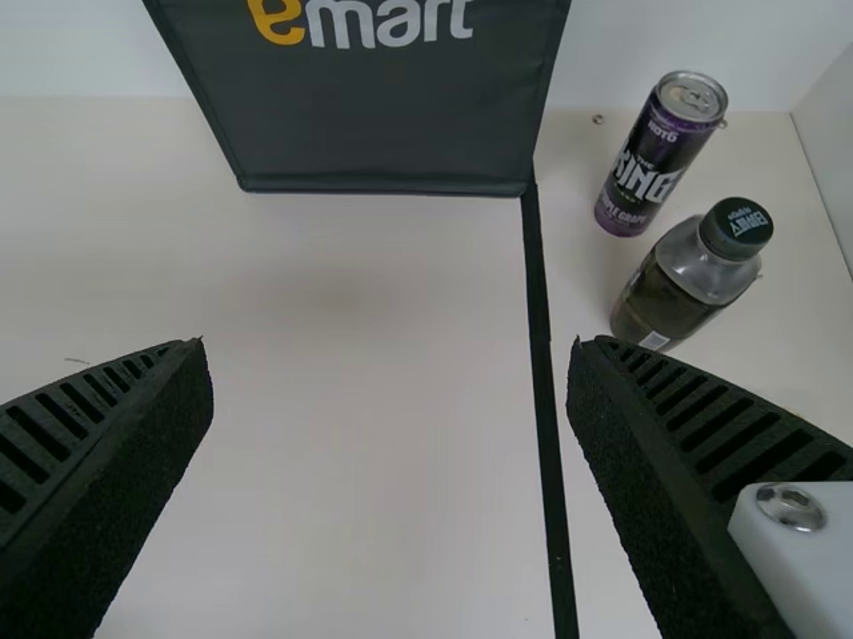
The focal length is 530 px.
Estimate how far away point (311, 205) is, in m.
0.530
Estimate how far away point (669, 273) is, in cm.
36.8
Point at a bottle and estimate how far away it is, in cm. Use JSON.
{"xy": [700, 266], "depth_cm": 35.2}
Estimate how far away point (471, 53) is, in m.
0.385
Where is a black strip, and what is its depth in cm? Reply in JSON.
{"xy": [564, 609], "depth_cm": 38.0}
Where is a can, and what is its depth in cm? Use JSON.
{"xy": [683, 112], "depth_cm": 39.0}
